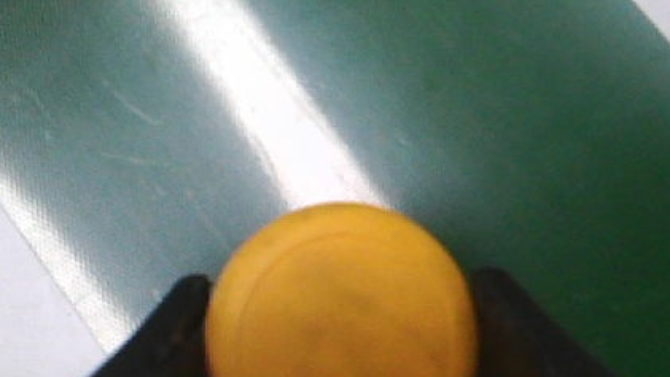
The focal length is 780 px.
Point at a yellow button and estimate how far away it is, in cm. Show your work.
Location: (341, 344)
Edges: (207, 348), (476, 348)
Size in pixels = 476 − 207 = 269 px
True size ≈ 3.5 cm
Depth = focal length × true size / size in pixels = 780 × 3.5 / 269 = 10.1 cm
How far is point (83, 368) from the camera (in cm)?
25.1
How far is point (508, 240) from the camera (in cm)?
18.4
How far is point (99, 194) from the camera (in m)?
0.188
